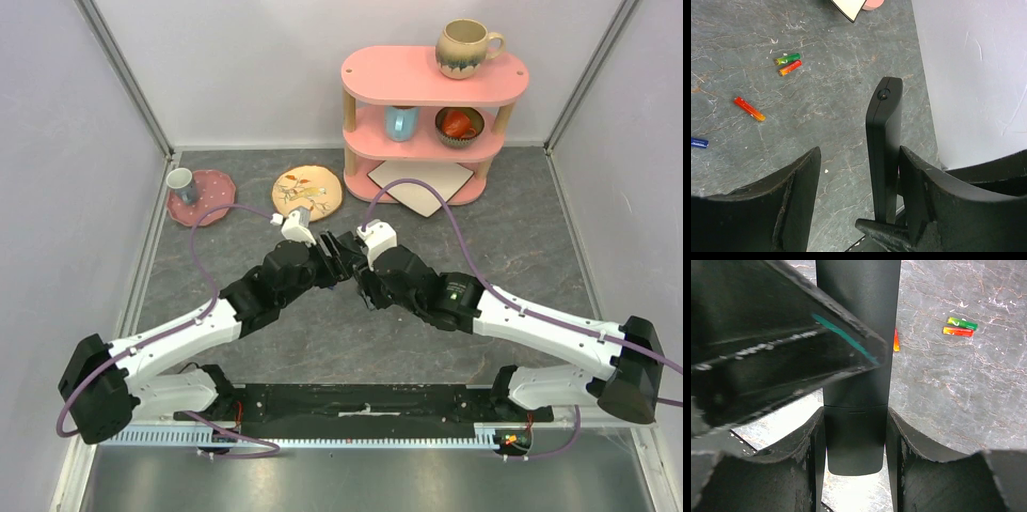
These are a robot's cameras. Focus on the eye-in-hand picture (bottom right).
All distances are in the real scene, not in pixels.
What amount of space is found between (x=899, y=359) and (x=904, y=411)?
79 millimetres

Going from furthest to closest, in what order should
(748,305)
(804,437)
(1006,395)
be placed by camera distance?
(1006,395) > (804,437) > (748,305)

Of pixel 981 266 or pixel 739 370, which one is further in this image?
pixel 981 266

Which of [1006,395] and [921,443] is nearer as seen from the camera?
[921,443]

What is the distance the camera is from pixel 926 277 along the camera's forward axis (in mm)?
326

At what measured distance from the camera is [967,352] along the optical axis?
315 millimetres

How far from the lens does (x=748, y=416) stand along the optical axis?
0.250 ft

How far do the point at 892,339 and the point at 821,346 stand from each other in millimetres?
41

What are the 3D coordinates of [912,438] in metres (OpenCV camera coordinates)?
(0.023, 0.023, 0.091)

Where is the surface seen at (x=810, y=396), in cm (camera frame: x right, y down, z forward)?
(-7.6, 1.6, 32.8)

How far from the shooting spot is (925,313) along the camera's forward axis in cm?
32.3

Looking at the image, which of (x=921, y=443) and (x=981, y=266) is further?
(x=981, y=266)

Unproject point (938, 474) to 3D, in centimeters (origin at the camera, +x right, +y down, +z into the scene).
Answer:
(1.9, 2.1, 5.1)

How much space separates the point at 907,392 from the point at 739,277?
280 millimetres

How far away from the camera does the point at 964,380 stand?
1.026 ft

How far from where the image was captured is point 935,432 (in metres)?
0.311

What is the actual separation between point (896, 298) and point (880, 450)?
0.094 meters

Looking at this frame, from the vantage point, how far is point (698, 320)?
0.066 metres

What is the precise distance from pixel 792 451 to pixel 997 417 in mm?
323

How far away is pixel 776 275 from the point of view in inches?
2.65

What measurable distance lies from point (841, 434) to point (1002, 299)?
1.106 ft

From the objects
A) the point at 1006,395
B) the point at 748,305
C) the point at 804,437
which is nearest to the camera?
the point at 748,305

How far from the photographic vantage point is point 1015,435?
0.303m
